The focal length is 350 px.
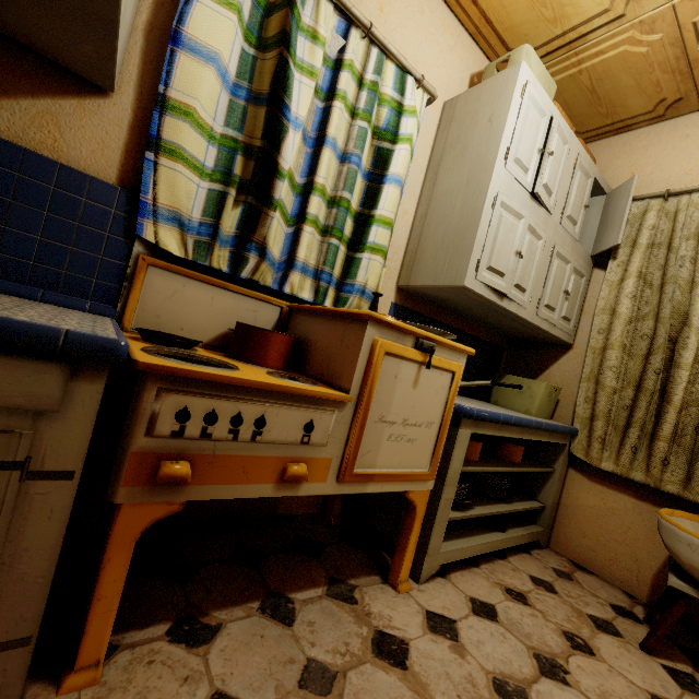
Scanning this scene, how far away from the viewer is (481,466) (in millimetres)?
1776

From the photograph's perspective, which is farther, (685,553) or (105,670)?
(685,553)

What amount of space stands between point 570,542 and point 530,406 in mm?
898

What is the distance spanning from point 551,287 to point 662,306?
2.15ft

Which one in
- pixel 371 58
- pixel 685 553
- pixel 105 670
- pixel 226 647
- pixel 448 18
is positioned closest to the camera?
pixel 105 670

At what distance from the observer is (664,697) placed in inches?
49.5

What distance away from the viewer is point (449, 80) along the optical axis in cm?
205

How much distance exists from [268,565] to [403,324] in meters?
1.10

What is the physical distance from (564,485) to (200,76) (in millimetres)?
2919

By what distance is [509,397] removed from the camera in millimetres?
2361

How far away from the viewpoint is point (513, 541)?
2006mm

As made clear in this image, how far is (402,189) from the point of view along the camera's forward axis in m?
1.86

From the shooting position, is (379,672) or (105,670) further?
(379,672)

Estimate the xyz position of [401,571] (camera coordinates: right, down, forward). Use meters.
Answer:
(0.22, 0.93, 1.46)

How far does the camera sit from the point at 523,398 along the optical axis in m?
2.29

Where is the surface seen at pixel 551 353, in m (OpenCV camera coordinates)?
(1.48, 0.03, 2.56)

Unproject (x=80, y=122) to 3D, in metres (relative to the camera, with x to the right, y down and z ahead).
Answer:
(-0.88, -0.74, 1.15)

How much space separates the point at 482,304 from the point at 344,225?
858mm

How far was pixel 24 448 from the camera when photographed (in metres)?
0.68

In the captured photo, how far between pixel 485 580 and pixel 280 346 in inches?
60.0

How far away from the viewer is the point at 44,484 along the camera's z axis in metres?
0.71

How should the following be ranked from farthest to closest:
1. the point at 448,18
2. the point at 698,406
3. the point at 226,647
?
the point at 448,18, the point at 698,406, the point at 226,647

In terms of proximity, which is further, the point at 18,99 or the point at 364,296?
the point at 364,296
